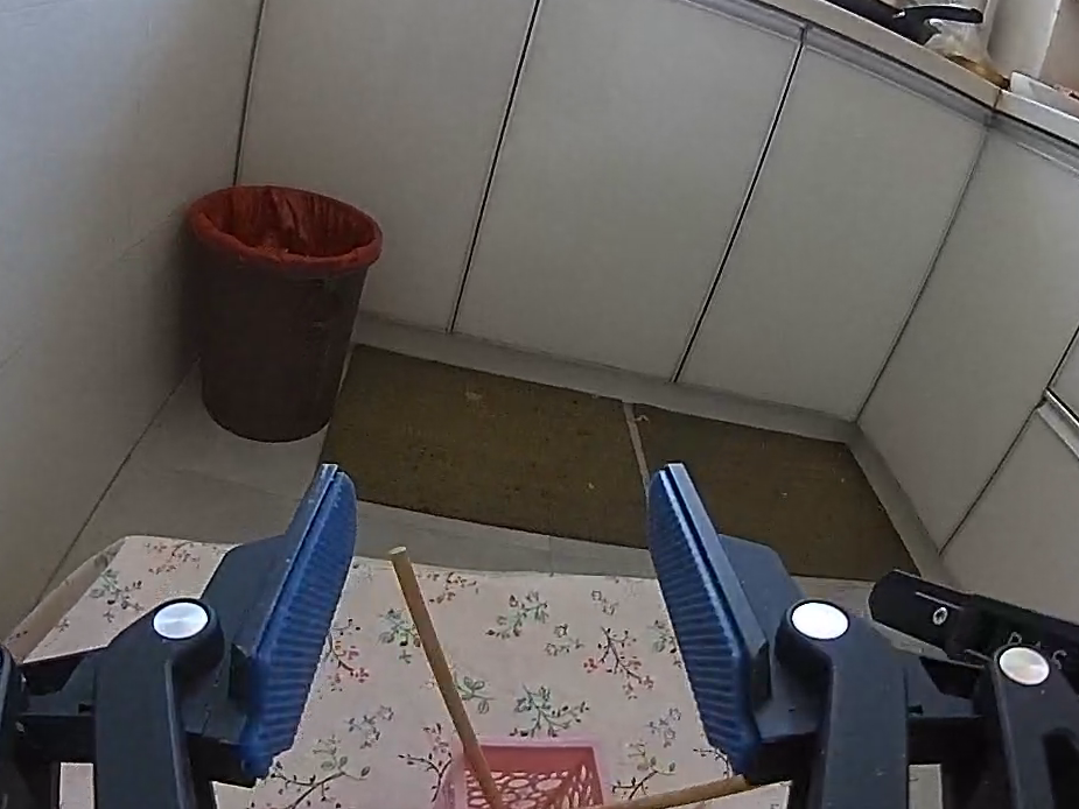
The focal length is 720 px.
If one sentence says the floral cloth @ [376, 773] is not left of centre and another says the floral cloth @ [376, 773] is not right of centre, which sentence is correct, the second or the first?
the second

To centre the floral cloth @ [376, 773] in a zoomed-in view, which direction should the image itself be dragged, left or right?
right

